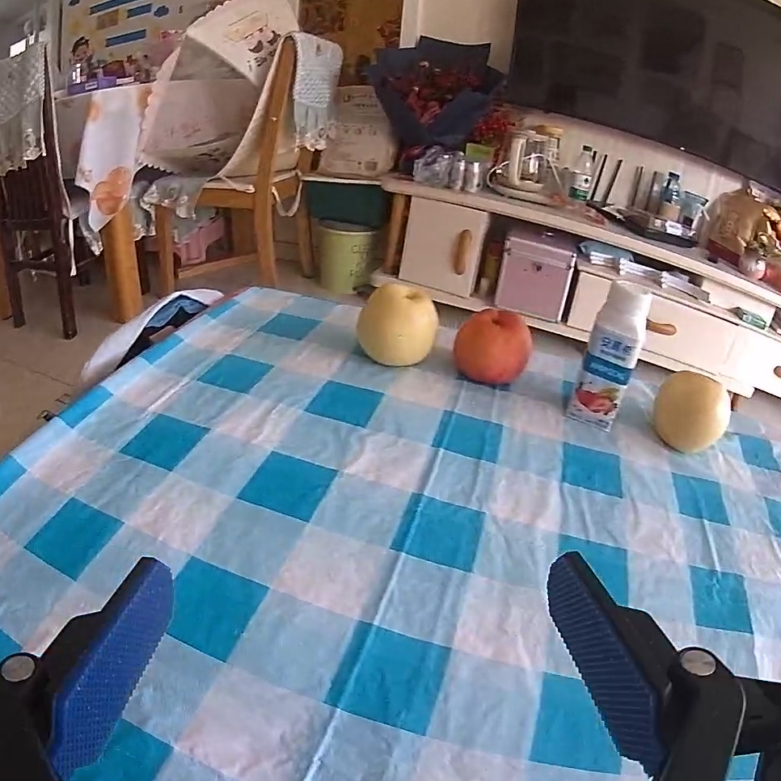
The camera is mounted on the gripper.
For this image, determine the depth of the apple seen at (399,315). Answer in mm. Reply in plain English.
From the lens, the apple seen at (399,315) is about 454 millimetres away.

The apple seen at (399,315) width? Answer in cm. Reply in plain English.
A gripper closing on the apple seen at (399,315) needs an opening of about 7.5 centimetres.

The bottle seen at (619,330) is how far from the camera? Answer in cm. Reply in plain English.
Measured from the camera, the bottle seen at (619,330) is 38.3 centimetres away.

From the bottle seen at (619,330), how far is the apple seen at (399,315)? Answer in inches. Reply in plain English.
distance from the bottle seen at (619,330) to the apple seen at (399,315) is roughly 7.9 inches

